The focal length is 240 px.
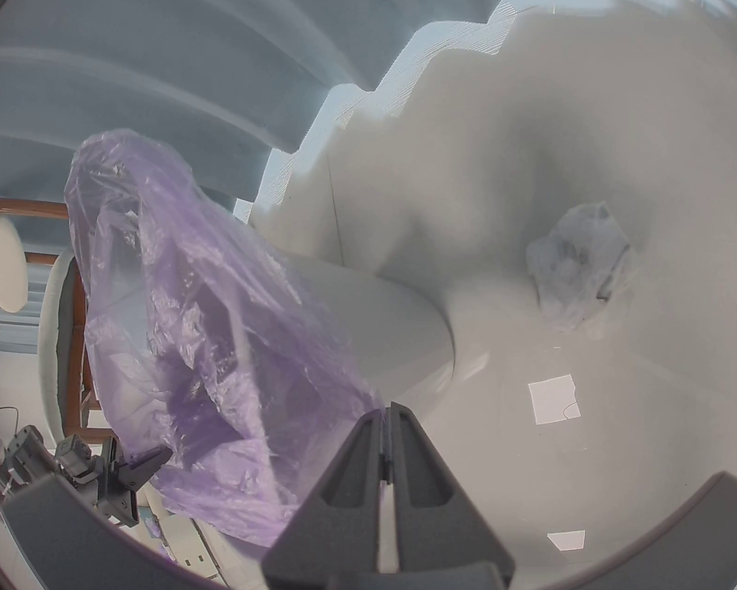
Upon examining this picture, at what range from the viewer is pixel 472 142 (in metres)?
0.256

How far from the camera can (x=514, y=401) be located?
220mm

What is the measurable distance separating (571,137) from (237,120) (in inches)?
19.57

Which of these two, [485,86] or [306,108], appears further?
[306,108]

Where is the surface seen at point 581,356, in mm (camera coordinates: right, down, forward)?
(203, 61, 177)

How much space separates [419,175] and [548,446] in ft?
1.206

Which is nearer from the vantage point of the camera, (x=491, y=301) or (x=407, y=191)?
(x=491, y=301)

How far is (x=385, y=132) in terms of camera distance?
33.9 cm

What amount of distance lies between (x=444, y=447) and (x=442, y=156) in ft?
1.247

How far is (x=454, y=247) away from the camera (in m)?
0.272

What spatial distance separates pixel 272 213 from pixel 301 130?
19.0 cm

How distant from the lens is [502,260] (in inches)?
9.32

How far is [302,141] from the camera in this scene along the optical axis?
0.427 metres

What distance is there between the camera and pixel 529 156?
21.3 centimetres

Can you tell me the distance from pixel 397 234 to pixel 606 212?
0.802 feet

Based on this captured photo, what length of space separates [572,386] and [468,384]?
114mm

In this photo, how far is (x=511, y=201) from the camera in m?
0.230

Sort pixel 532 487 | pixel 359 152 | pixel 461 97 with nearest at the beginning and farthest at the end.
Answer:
pixel 532 487 → pixel 461 97 → pixel 359 152

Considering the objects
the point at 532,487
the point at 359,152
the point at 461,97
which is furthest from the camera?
the point at 359,152

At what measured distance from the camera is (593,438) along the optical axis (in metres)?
0.159

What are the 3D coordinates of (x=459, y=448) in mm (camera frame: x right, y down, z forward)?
(109, 190, 255)

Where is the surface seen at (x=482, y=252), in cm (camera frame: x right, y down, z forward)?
(12.8, -4.8, 25.1)
